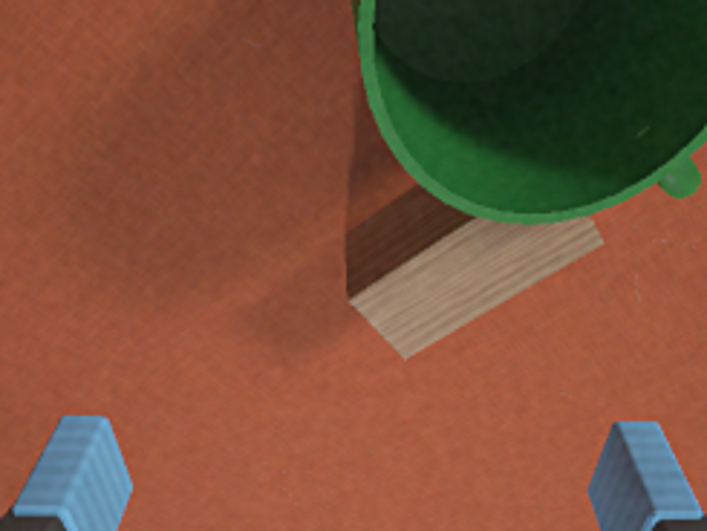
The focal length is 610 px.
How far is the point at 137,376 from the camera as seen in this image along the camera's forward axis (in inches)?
12.92

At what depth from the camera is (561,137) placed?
19.2 centimetres

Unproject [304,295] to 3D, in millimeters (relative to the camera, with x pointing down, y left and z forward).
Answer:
(17, 23, 304)

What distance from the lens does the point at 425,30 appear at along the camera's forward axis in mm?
240

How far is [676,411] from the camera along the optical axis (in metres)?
0.36

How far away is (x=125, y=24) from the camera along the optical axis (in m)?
0.24

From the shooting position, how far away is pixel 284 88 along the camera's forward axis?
0.829ft

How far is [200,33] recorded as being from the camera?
0.24m

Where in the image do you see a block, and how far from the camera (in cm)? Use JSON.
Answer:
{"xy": [448, 266], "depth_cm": 23.6}

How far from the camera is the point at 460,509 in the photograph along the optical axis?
15.90 inches
